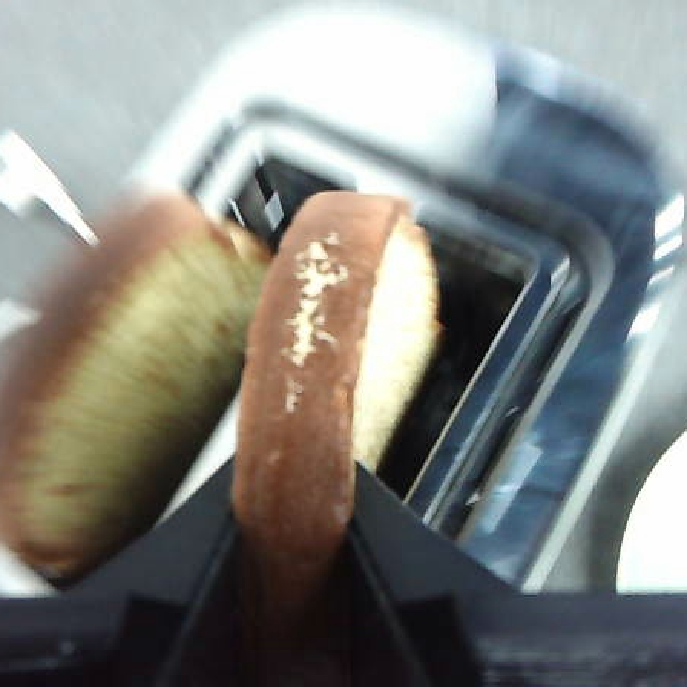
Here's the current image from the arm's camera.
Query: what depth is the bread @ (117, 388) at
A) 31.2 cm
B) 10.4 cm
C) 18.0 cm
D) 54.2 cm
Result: C)
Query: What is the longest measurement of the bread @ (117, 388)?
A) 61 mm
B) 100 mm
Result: B)
